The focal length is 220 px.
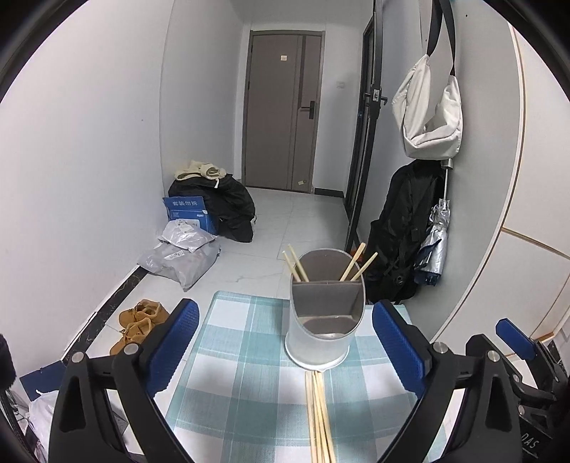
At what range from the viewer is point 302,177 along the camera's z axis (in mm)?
2477

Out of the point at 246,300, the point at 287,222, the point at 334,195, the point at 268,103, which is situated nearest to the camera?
the point at 246,300

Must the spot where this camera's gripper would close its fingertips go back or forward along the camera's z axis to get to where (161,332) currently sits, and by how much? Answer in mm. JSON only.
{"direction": "back", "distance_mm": 57}

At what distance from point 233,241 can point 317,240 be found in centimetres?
59.1

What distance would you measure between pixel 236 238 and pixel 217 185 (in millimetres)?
393

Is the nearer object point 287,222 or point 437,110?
point 437,110

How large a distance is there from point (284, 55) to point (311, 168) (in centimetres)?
140.5

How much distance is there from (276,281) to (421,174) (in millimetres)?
879

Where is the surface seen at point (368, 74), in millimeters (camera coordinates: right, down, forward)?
(766, -1547, 1466)

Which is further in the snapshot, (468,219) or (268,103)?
(268,103)

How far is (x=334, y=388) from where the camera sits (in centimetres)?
28.9

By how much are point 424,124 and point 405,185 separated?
0.171 m

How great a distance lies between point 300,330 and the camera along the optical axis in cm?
27.8

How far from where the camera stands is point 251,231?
4.792 ft

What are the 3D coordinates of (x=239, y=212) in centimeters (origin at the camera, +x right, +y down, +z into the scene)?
(-28.4, -19.5, 135.5)

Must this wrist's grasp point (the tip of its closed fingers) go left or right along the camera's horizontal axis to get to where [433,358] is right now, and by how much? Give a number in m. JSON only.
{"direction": "right", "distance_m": 0.055}

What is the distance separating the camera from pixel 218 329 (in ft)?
1.239

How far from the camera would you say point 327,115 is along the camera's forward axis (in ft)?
6.744

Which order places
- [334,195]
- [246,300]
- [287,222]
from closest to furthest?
[246,300] → [287,222] → [334,195]

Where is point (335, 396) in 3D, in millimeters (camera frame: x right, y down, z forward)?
(79, 240, 276)

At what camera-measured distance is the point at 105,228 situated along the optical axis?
2.456ft

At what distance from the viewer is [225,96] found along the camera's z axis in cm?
175.7

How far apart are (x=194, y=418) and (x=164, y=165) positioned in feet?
4.316

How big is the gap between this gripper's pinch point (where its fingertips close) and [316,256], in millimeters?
202

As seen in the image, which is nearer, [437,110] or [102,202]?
[437,110]

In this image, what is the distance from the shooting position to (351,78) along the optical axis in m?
1.780

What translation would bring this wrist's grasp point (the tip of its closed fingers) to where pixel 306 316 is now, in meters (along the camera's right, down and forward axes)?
(0.031, 0.069, 0.166)
